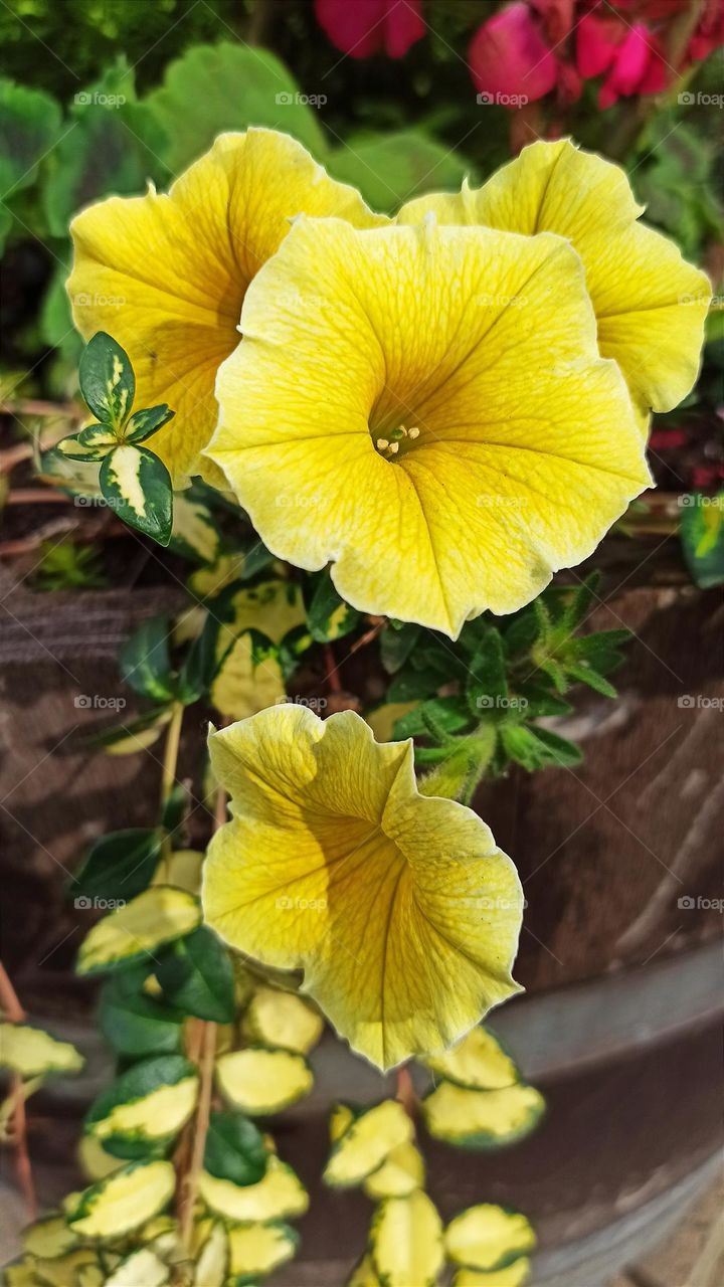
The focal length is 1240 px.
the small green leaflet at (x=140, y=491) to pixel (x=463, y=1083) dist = 158 millimeters
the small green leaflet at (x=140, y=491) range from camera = 192 millimeters
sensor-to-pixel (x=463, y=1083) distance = 275 millimeters
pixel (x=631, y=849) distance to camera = 280 millimeters
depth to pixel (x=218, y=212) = 208 millimeters
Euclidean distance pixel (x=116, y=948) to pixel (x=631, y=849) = 117 millimeters
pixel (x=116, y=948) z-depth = 270 millimeters
